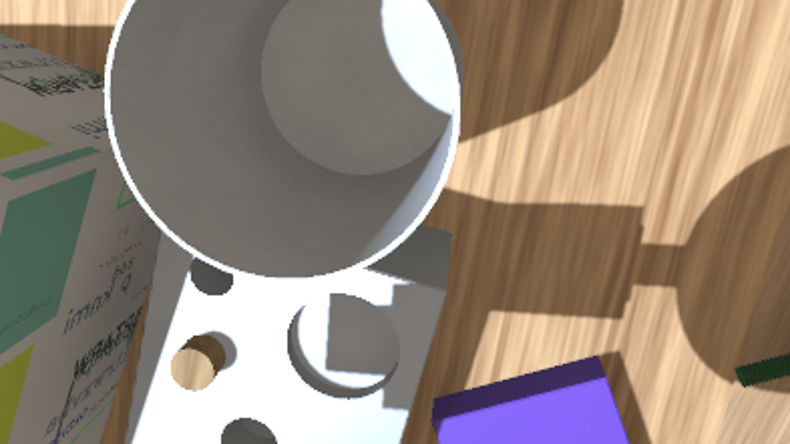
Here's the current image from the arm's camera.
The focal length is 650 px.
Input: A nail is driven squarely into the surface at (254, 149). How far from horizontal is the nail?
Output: 0°.
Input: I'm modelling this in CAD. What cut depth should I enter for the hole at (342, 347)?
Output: 0.5 cm.
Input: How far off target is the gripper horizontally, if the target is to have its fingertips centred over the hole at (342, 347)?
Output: 1.7 cm.
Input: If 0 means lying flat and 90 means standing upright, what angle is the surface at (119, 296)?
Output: 90°.
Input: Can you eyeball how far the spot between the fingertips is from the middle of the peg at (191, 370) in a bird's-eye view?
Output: 5.1 cm.
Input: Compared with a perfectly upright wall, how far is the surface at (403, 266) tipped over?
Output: 0°.
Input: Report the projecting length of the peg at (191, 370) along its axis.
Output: 0.8 cm.
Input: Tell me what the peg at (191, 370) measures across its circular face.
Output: 1.1 cm.
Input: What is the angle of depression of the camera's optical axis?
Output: 72°.
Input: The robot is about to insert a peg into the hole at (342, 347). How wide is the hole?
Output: 2.8 cm.
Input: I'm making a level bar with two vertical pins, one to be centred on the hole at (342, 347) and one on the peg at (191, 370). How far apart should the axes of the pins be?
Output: 3.6 cm.
